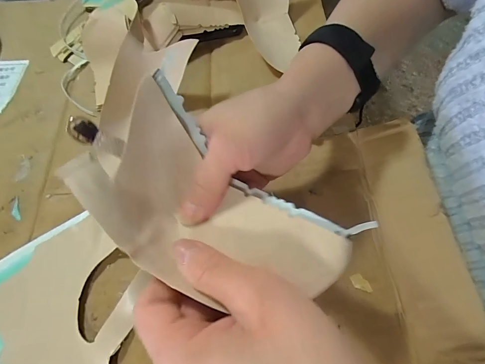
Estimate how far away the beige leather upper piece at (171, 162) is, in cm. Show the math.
Edge pixels: (100, 135), (325, 291)
Physical size ≈ 15.0 cm
Apparent size = √((325 - 100)² + (291 - 135)²) = 274 px
Focal length ≈ 300 px
Distance = focal length × physical size / apparent size = 300 × 15.0 / 274 = 16.4 cm
